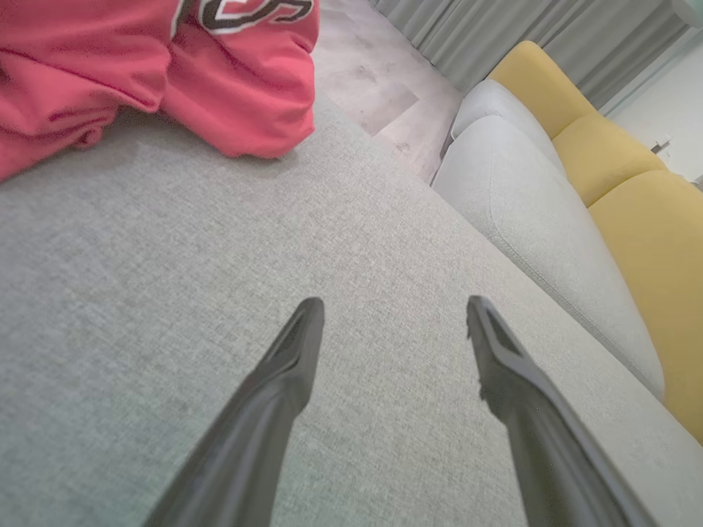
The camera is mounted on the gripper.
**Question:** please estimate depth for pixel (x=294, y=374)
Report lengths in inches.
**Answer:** Somewhere near 3.2 inches.

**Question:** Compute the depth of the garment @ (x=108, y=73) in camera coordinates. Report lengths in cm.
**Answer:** I'd say 15.6 centimeters.

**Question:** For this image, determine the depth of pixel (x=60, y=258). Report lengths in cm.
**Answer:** Somewhere near 13.7 centimeters.

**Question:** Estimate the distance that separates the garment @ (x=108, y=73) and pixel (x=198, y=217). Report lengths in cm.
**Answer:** roughly 6.5 centimeters

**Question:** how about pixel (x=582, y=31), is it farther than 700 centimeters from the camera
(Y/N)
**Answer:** N

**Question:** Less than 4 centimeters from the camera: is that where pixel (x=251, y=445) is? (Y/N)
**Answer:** N

